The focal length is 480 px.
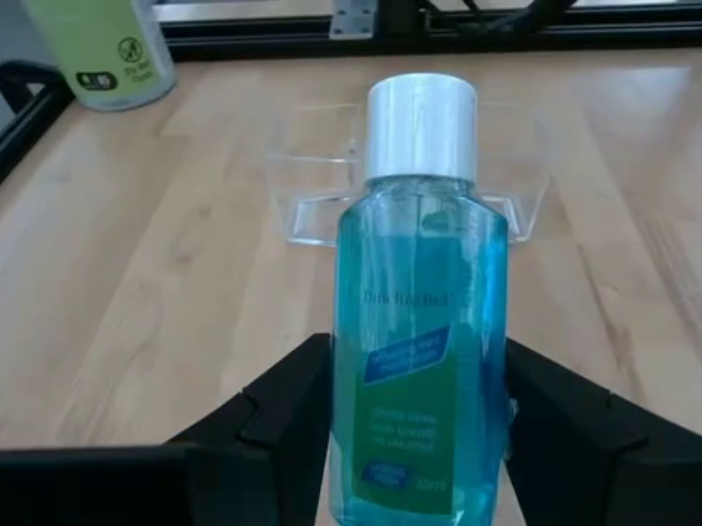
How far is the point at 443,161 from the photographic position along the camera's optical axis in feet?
0.284

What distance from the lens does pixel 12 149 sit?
1.461 ft

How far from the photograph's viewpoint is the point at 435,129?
0.087 m

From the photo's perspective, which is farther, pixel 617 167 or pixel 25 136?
pixel 25 136

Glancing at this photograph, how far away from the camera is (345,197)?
0.381 metres

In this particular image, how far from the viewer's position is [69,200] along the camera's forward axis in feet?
1.325

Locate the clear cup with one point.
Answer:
[319,216]

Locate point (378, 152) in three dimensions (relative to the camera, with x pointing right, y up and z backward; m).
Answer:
(0.005, 0.021, -0.090)

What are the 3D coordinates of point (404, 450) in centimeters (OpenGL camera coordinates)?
(0.9, -3.2, -8.0)

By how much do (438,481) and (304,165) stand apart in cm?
36.1

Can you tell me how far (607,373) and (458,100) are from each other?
9.27 inches

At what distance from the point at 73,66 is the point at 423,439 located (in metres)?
0.526

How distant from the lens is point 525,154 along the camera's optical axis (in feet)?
1.323

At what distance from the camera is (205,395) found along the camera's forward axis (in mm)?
274

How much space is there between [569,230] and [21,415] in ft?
1.223

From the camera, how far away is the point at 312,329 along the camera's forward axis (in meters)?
0.299

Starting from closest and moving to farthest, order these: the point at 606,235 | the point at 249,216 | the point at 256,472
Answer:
1. the point at 256,472
2. the point at 606,235
3. the point at 249,216

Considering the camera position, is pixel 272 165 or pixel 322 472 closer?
pixel 322 472
